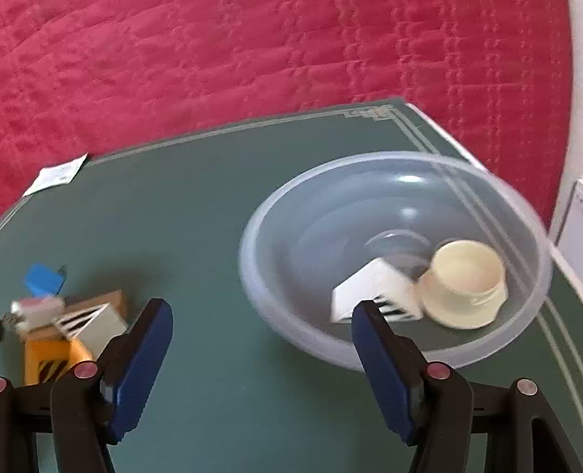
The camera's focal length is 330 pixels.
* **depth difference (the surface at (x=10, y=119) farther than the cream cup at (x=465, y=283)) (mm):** 344
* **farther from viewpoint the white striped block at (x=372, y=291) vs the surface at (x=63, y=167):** surface at (x=63, y=167)
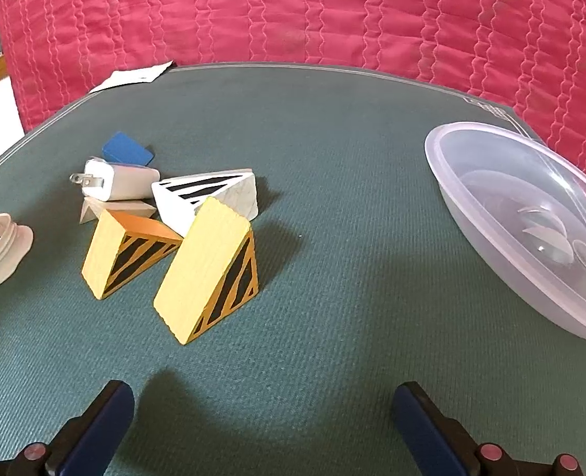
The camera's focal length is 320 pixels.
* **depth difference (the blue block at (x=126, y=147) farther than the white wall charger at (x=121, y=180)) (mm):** 62
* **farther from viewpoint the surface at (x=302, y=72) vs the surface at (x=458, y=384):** surface at (x=302, y=72)
